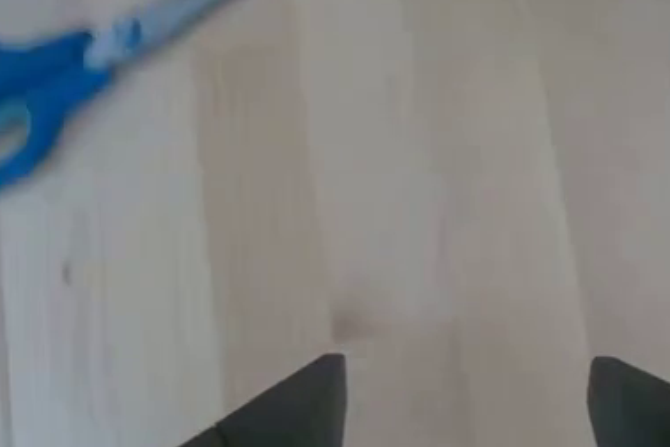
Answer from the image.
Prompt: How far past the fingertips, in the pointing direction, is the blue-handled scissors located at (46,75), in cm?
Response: Still 16.5 cm.

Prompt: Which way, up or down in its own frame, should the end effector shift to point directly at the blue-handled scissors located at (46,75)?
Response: It's up in the gripper's frame.

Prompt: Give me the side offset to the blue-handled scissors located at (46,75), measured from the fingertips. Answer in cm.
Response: 17.1 cm to the left.

